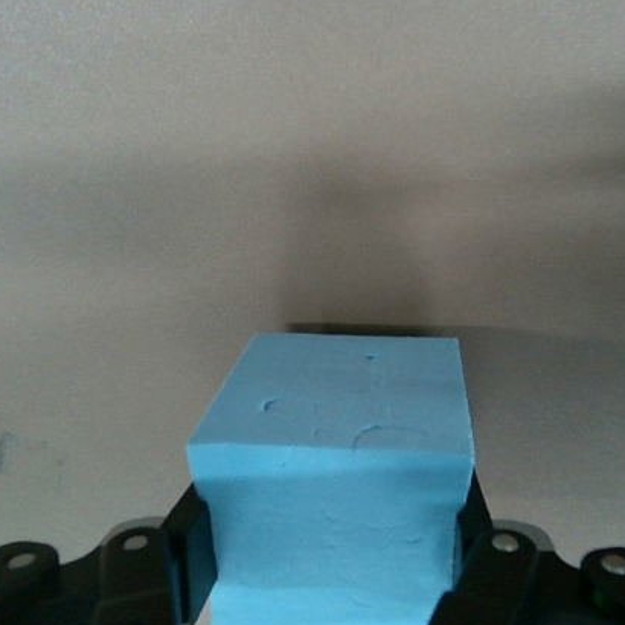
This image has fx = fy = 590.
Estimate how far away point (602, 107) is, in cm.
16.1
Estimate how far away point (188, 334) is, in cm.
19.1
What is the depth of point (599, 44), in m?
0.15
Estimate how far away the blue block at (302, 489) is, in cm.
13.2
